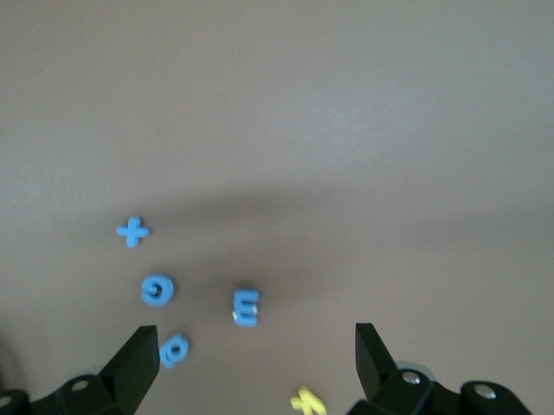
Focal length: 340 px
- depth to the brown table at (329, 111) (centimeters): 32
- 3D distance between the brown table at (329, 111) and point (356, 245) (centimeters): 14
- 3D distance between point (227, 229) and point (452, 21) (centimeters): 29
- straight-line distance point (461, 208) to point (265, 254) (centimeters): 20
- point (265, 254) z-depth (centimeters): 34
- point-to-point distance point (28, 354)–point (38, 375) (centimeters): 3
- point (356, 245) distance to camera (centimeters): 34
- point (452, 21) z distance from camera (centimeters): 31
